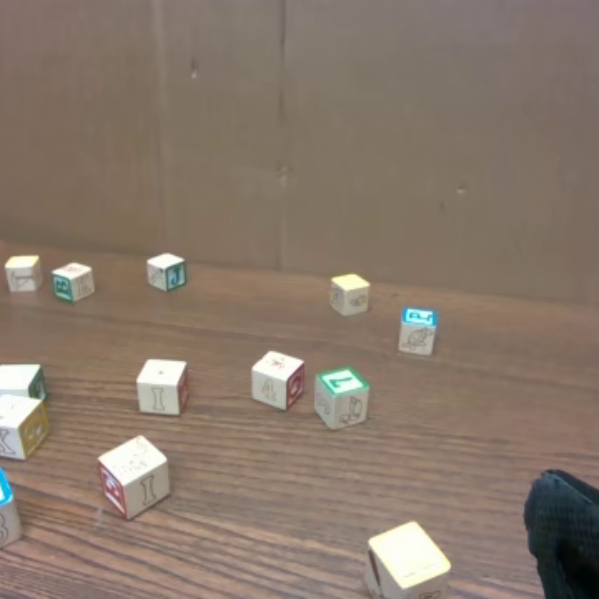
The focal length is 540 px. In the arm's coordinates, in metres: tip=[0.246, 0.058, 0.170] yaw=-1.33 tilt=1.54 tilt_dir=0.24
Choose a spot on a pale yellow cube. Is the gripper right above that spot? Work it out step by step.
Pale yellow cube: at (410, 559)
Where the gripper would land: below the picture
Offset right in the picture ≈ 0.068 m
Offset up in the picture ≈ 0.106 m
Picture right, in the arm's axes = (cos(yaw), sin(yaw)) = (cos(-1.33), sin(-1.33)) = (0.238, -0.971)
Picture up, in the arm's axes = (-sin(yaw), cos(yaw)) = (0.971, 0.238)
Move = offset right × picture right + offset up × picture up = 0.068 × (0.238, -0.971) + 0.106 × (0.971, 0.238) = (0.119, -0.041) m
Goal = tip + move = (0.246, 0.058) + (0.119, -0.041) = (0.365, 0.017) m
Distance to move = √(0.119² + (-0.041)²) = 0.126 m
Lined up (within 0.02 m)? 0.126 ≥ 0.02, so no
